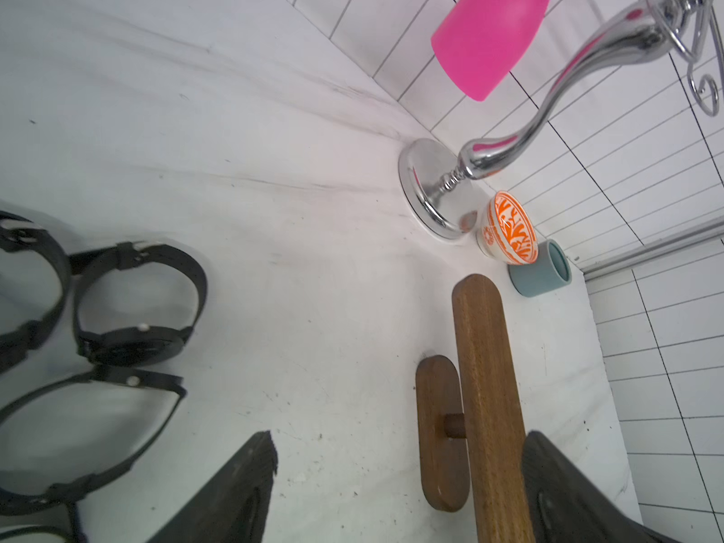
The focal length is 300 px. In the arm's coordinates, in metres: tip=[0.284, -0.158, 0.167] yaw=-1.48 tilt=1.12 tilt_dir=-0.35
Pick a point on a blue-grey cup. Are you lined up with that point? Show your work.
Blue-grey cup: pixel (546, 275)
Where the gripper would land if lowered vertically: (233, 444)
Gap right in the image: about 0.388 m
Gap up in the image: about 0.215 m
Image right, in the arm's axes = (cos(yaw), sin(yaw)) = (cos(-1.48), sin(-1.48)) = (0.091, -0.996)
Image up, in the arm's axes = (-sin(yaw), cos(yaw)) = (0.996, 0.091)
Move = gap right * image right + gap up * image up = 0.388 * (0.091, -0.996) + 0.215 * (0.996, 0.091) = (0.249, -0.367) m
Target = tip + move = (0.284, -0.158) + (0.249, -0.367) = (0.533, -0.525) m
Distance to move = sqrt(0.249^2 + (-0.367)^2) = 0.443 m
Lined up (within 0.02 m)? 0.443 >= 0.02, so no
